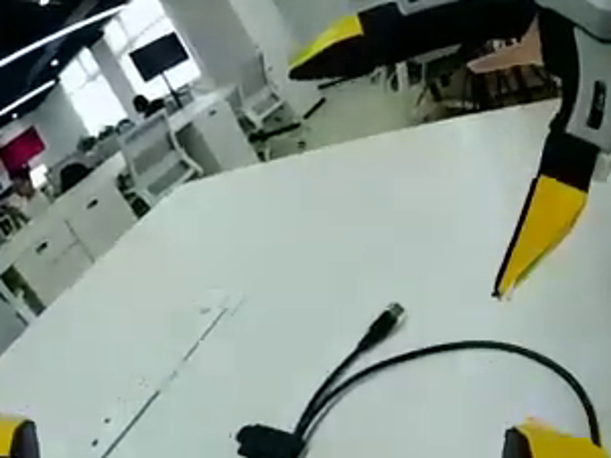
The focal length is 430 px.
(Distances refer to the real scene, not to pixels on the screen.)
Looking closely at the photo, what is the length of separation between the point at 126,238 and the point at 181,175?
6.040ft

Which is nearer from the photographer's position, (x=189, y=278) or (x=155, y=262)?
(x=189, y=278)

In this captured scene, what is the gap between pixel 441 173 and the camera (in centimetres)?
59.8

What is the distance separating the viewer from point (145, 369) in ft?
1.685

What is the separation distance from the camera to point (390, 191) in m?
0.627

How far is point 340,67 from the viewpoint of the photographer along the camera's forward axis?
0.223 metres

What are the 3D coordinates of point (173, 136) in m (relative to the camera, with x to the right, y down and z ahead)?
(-0.898, -0.637, 2.797)

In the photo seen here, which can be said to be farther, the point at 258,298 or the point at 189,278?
the point at 189,278

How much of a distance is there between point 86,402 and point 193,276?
0.271 meters

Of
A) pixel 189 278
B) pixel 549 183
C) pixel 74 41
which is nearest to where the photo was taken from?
pixel 549 183

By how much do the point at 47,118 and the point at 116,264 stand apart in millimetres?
6518

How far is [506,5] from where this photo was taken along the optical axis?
186mm

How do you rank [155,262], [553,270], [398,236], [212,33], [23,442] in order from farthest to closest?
[212,33]
[155,262]
[398,236]
[553,270]
[23,442]

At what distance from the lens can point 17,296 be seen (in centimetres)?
194.0

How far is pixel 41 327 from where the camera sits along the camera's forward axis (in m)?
0.825

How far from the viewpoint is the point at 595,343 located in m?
0.268

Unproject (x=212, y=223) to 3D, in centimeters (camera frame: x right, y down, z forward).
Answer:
(-18.8, -1.0, 85.1)

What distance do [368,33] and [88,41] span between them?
6630 mm

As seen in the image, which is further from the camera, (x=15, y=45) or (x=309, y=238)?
(x=15, y=45)

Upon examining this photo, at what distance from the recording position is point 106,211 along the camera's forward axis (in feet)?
7.856

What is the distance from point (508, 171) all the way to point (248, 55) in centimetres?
388.5

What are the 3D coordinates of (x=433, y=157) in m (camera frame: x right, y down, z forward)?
(0.205, -0.113, 0.654)

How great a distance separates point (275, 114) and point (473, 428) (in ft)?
12.471
